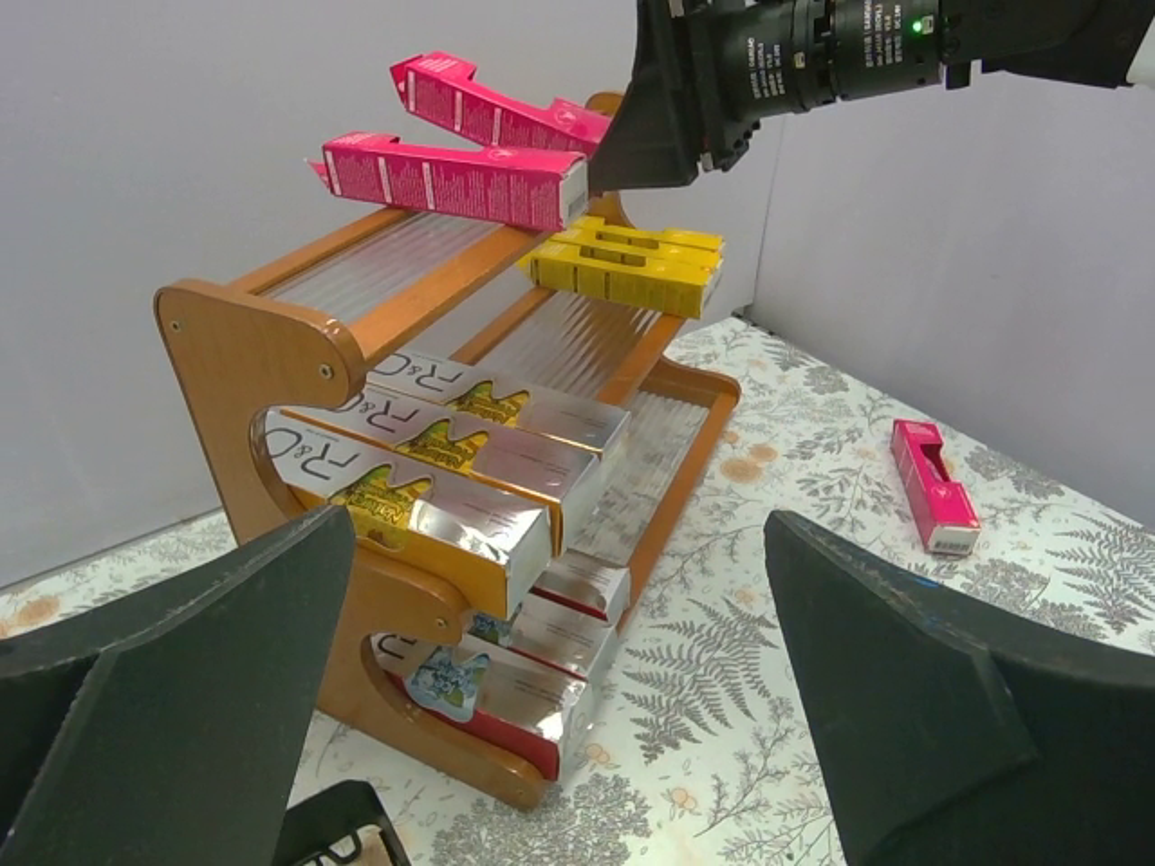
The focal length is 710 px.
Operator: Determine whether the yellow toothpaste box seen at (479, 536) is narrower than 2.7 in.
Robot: Yes.
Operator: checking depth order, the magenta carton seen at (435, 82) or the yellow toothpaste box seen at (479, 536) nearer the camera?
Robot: yellow toothpaste box
